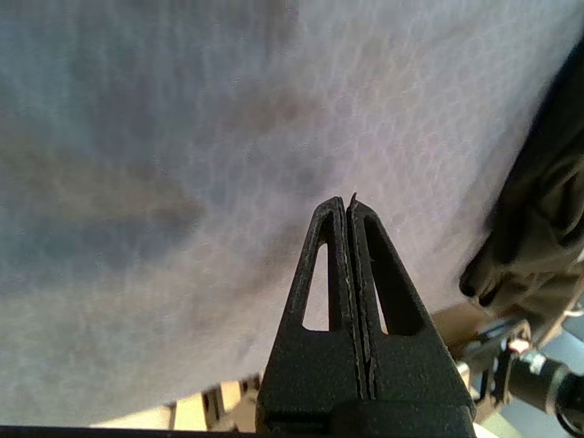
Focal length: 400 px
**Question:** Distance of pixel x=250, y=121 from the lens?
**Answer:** 3.9 inches

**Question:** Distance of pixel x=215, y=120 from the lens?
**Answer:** 3.7 inches

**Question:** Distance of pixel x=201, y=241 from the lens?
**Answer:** 4.4 inches

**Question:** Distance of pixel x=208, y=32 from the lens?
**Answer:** 3.3 inches

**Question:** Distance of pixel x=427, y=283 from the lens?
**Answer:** 9.3 inches

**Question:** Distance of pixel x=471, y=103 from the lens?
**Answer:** 6.2 inches

